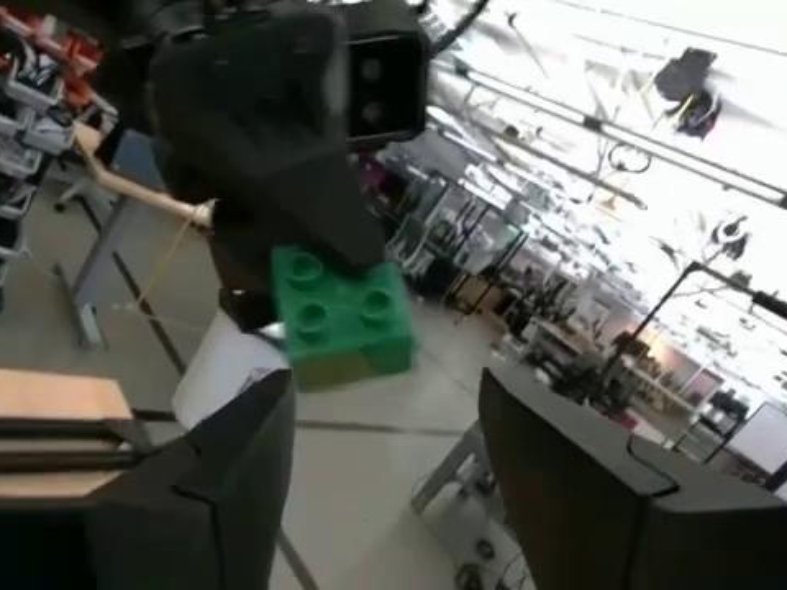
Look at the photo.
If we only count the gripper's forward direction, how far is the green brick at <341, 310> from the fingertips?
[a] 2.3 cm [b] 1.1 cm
a

